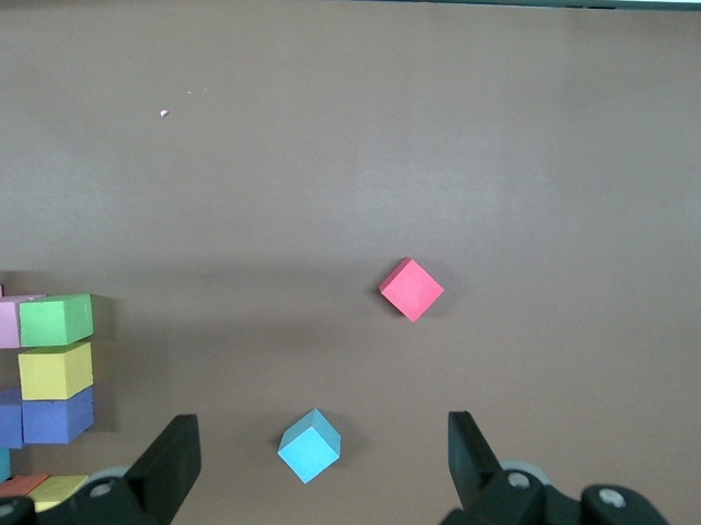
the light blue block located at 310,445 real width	79 mm
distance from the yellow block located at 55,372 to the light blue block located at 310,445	349 mm
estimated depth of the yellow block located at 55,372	551 mm
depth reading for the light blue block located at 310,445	564 mm
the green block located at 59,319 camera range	541 mm
